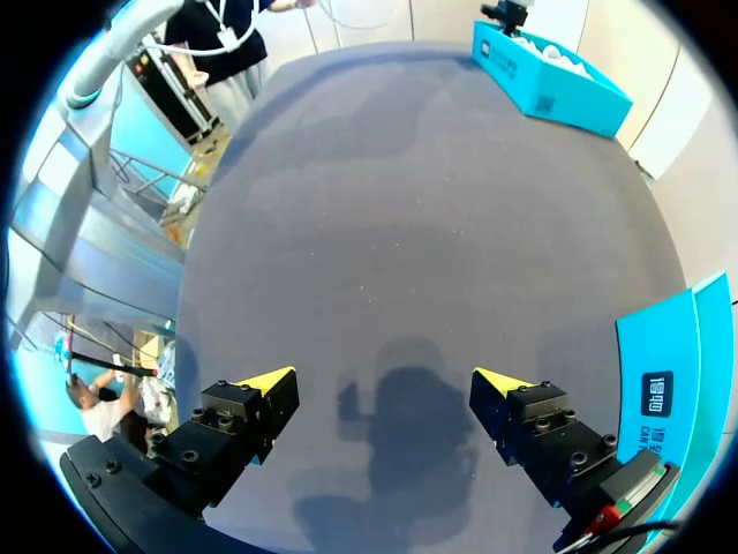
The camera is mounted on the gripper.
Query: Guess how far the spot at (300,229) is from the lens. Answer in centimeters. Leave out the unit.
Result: 29.8
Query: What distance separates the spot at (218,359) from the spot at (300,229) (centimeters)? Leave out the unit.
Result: 20.7
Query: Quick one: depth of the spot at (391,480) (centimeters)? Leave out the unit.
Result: 19.5
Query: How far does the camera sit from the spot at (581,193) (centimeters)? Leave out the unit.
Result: 27.5
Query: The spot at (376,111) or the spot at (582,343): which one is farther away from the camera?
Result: spot at (376,111)
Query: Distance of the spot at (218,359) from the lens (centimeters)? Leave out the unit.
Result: 25.4
